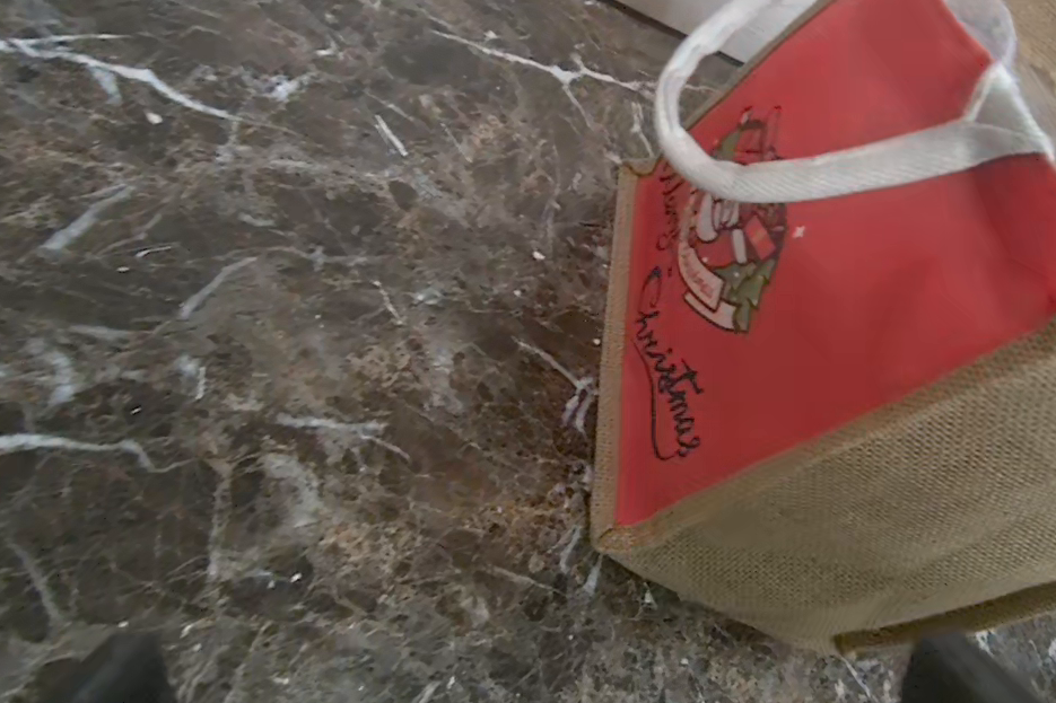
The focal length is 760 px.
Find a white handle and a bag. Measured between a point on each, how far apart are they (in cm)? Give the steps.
White handle: pixel (996, 128), depth ≈ 24.5 cm
Bag: pixel (936, 424), depth ≈ 26.3 cm
Difference across the image ≈ 9.4 cm
Depth difference = 26.3 - 24.5 = 1.8 cm
Total distance = √(difference across the image² + depth difference²) = √(9.4² + 1.8²) = 9.6 cm
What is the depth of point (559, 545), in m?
0.358
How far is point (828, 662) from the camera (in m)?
0.418
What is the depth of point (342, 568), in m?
0.299
